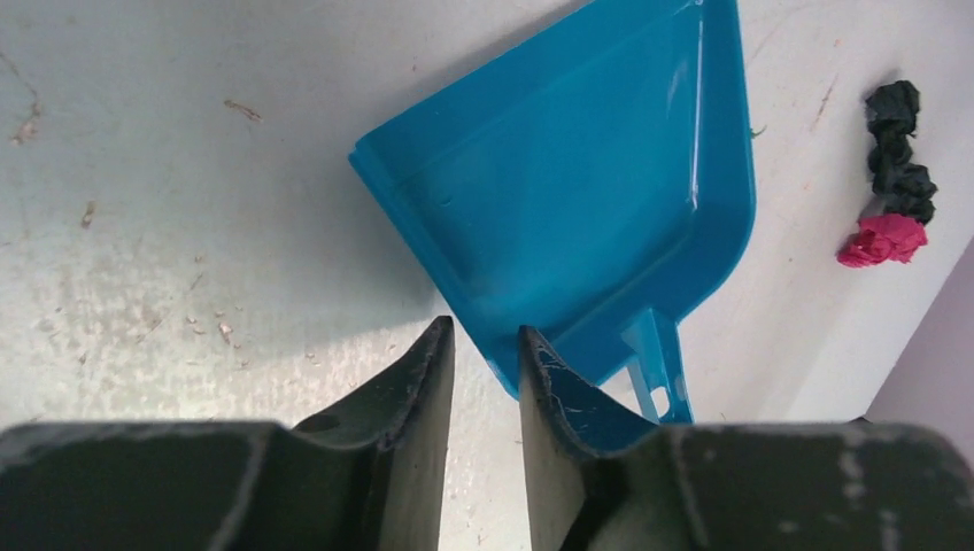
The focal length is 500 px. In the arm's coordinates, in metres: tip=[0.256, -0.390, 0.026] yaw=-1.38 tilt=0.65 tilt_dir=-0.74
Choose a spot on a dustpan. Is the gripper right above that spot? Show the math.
Dustpan: at (586, 172)
Going straight down, the gripper lands at: (477, 328)
Gap right in the image: about 0.046 m
Gap up in the image: about 0.039 m
Image right, in the arm's axes = (cos(yaw), sin(yaw)) = (cos(-1.38), sin(-1.38)) = (0.190, -0.982)
Image up, in the arm's axes = (-sin(yaw), cos(yaw)) = (0.982, 0.190)
Move = gap right * image right + gap up * image up = 0.046 * (0.190, -0.982) + 0.039 * (0.982, 0.190) = (0.047, -0.038) m
New position = tip + move = (0.256, -0.390) + (0.047, -0.038) = (0.303, -0.428) m
Length of the move = sqrt(0.047^2 + (-0.038)^2) = 0.060 m
Lined up (within 0.02 m)? 0.060 >= 0.02, so no
